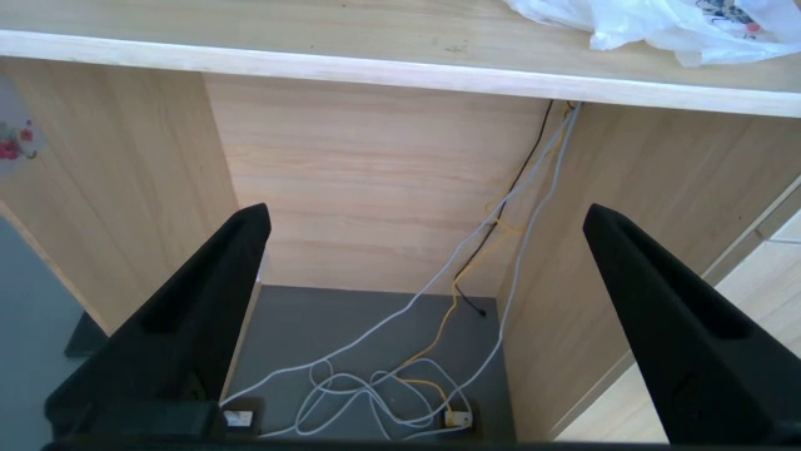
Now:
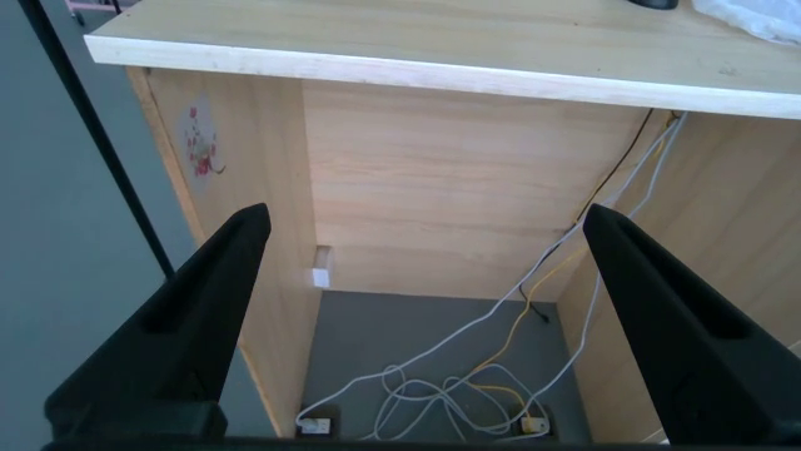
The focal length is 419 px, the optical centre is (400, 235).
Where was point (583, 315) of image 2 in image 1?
[512, 309]
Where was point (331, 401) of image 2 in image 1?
[251, 393]
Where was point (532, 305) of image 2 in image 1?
[466, 299]
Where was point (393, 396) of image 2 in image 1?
[318, 389]
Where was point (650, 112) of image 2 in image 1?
[550, 103]
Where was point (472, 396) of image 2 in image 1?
[398, 390]
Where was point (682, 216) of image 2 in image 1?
[579, 207]
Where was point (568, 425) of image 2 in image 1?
[493, 419]
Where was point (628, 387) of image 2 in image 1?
[540, 381]
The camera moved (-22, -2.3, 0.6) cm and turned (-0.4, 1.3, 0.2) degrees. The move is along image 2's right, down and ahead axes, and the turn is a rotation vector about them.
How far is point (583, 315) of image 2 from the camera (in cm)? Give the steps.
In image 1: (512, 309)
Lens distortion: small
With the camera's turn undone = (512, 309) rotated by (0.4, -1.3, -0.2) degrees = (502, 305)
Shift in x = 502 - 583 = -81 px
Pixels from centre = 502 - 400 = 102 px
Depth = (focal length * move right - pixels from centre * move ahead) / shift = (419 * (-22) - 102 * 0.6) / (-81) = (-9218 - 61.2) / (-81) = -9279.2 / (-81) = 114.6 cm
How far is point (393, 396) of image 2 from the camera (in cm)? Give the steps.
In image 1: (318, 389)
Lens distortion: small
With the camera's turn undone = (318, 389) rotated by (0.4, -1.3, -0.2) degrees = (309, 387)
Shift in x = 309 - 393 = -84 px
Pixels from centre = 309 - 400 = -91 px
Depth = (focal length * move right - pixels from centre * move ahead) / shift = (419 * (-22) - (-91) * 0.6) / (-84) = (-9218 - (-54.6)) / (-84) = -9163.4 / (-84) = 109.1 cm
